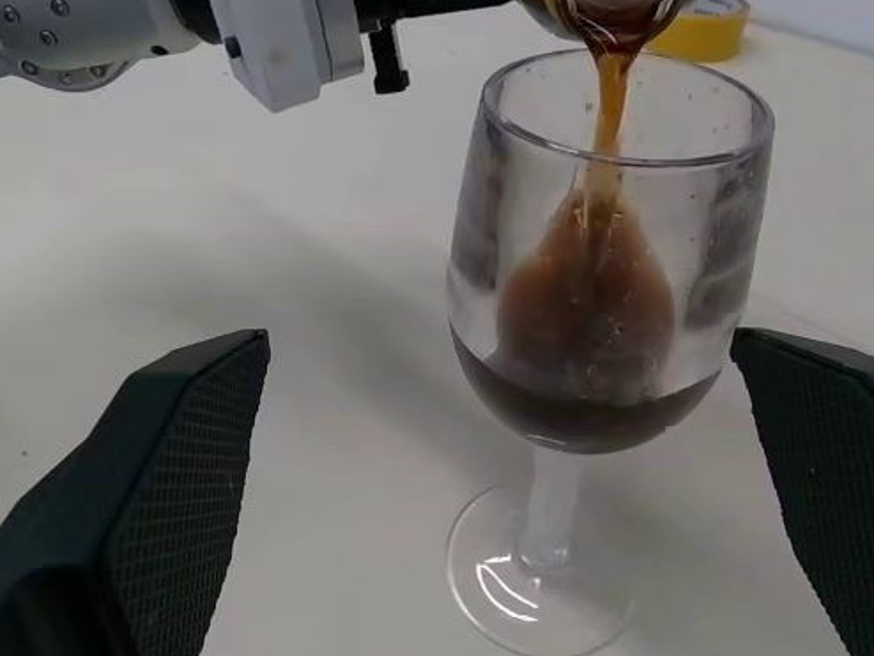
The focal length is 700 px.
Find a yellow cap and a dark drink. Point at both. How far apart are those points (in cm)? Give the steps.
Yellow cap: pixel (708, 32), depth ≈ 60.7 cm
Dark drink: pixel (567, 425), depth ≈ 16.3 cm
Difference across the image ≈ 33.2 cm
Depth difference = 60.7 − 16.3 = 44.4 cm
Distance = √(difference across the image² + depth difference²) = √(33.2² + 44.4²) = 55.4 cm
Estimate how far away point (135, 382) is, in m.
0.08
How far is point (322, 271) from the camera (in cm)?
38.6
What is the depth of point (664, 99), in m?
0.16
